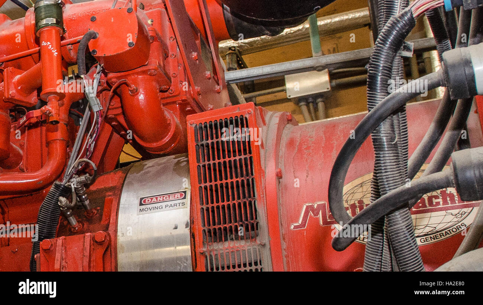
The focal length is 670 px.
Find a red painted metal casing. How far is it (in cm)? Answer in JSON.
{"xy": [120, 39], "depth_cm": 236.0}
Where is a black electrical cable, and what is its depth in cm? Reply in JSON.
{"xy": [444, 113], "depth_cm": 189.1}
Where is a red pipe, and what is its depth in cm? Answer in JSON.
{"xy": [149, 116], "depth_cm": 247.1}
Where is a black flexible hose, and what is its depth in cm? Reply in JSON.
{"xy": [391, 142], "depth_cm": 172.0}
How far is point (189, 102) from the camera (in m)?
2.60
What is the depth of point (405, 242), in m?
1.69
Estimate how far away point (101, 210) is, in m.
2.47
